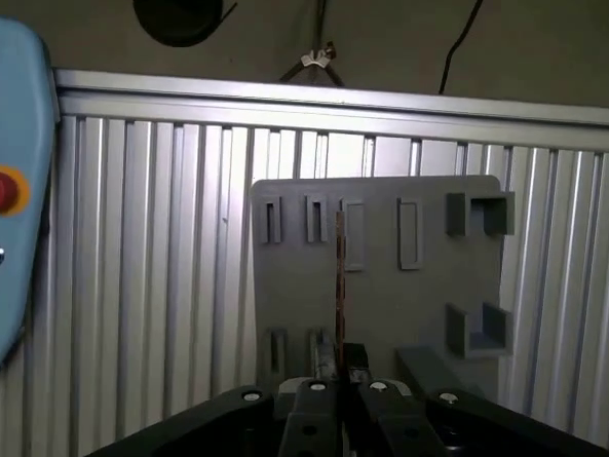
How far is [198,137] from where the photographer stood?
33.3 centimetres

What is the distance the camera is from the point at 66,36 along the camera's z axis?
1.115 m

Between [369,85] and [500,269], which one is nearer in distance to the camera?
[500,269]

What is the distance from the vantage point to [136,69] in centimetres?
112.5

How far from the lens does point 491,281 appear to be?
0.341 metres

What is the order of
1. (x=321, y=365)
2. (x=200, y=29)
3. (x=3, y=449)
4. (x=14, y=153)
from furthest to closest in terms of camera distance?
(x=200, y=29), (x=3, y=449), (x=14, y=153), (x=321, y=365)

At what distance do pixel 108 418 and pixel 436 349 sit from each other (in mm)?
286

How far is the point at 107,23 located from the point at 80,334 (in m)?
1.072

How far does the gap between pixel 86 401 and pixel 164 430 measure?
1.009 feet

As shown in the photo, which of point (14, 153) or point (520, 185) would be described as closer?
point (14, 153)

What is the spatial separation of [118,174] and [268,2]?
0.969 m

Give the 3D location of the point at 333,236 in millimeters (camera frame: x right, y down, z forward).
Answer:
(23, 7, 332)

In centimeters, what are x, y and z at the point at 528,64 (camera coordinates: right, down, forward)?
(63.7, -46.7, 114.8)

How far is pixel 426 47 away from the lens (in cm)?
112.3

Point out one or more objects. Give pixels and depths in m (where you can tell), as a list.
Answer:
- ram (340,279)
- tray (407,301): 0.338 m

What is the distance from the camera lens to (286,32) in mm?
1115

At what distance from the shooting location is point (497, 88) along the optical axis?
3.769ft

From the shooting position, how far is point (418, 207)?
1.069 ft
